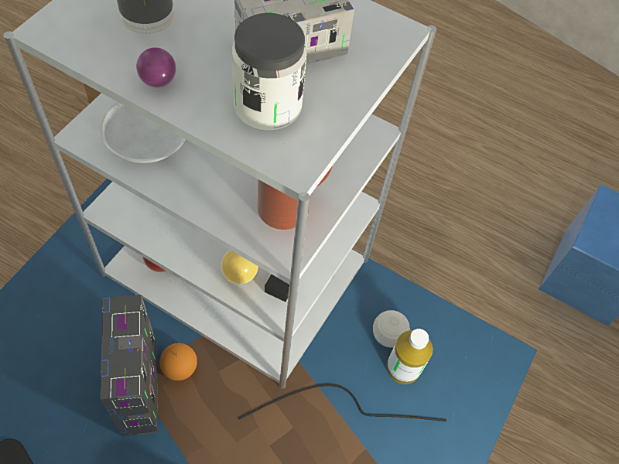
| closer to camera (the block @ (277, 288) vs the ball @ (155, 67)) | ball |
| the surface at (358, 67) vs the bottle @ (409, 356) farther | bottle @ (409, 356) |
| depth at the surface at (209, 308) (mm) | 1266 |
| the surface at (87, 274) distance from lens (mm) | 1300 |
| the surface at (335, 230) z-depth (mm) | 1144 |
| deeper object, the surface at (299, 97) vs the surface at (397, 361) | surface at (397, 361) |
